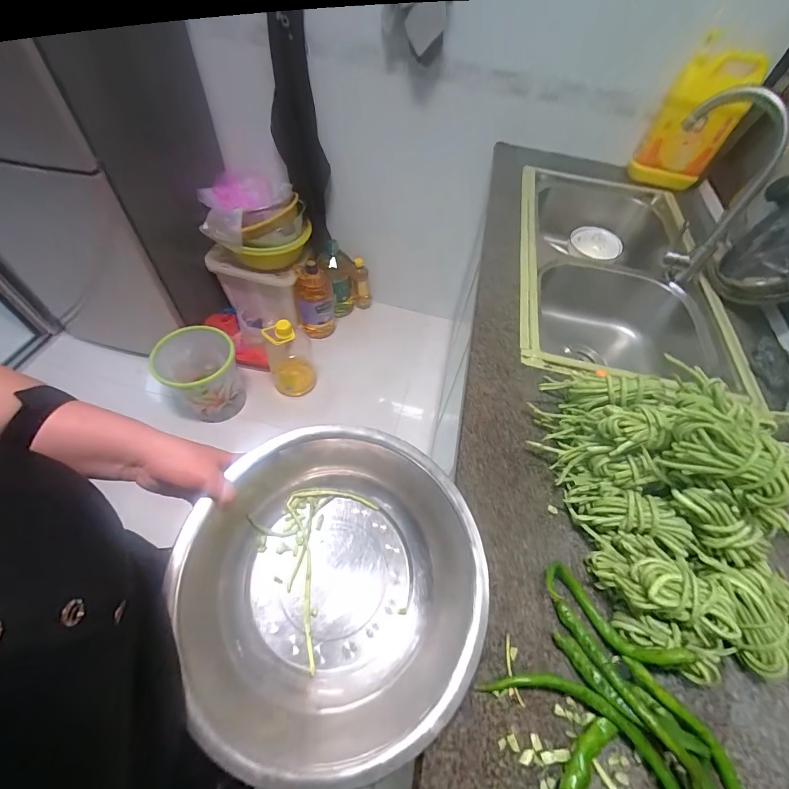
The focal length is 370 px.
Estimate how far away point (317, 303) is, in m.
1.43
